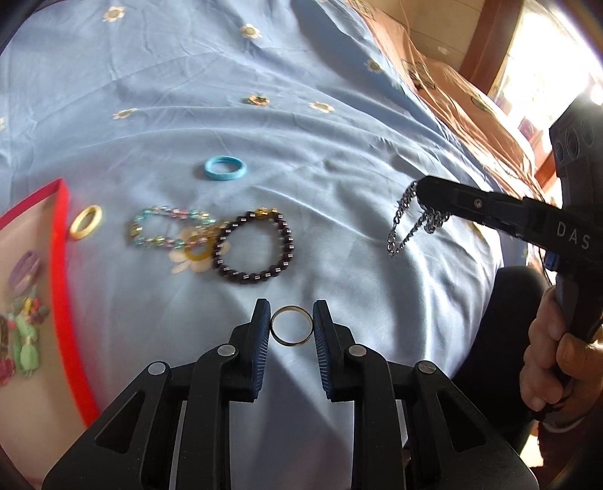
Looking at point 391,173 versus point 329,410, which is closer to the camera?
point 329,410

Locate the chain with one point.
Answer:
(433,220)

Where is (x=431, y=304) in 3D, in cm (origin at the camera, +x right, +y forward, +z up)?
(11.3, 15.9, -4.6)

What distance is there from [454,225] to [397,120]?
1.104ft

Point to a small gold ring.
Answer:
(259, 100)

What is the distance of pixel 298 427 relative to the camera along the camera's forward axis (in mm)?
100

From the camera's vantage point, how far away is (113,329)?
11.7 cm

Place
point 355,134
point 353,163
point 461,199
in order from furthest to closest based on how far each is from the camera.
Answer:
point 355,134 → point 353,163 → point 461,199

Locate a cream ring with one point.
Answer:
[77, 228]

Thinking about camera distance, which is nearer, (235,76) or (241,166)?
(241,166)

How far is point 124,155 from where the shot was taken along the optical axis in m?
0.20

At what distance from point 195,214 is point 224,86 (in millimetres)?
308

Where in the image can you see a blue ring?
(211, 172)

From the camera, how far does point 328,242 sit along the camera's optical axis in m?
0.18

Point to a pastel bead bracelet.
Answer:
(166, 211)

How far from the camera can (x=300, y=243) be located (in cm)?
18.2

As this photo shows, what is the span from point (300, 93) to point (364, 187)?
29.0 cm

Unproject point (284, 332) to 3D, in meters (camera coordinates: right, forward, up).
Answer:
(-0.004, 0.136, -0.052)

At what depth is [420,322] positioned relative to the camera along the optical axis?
0.15 m

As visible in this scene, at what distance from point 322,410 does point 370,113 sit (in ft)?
1.74

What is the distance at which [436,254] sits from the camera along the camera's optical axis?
0.644 feet

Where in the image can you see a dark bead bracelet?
(290, 241)

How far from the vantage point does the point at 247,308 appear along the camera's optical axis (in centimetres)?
14.5
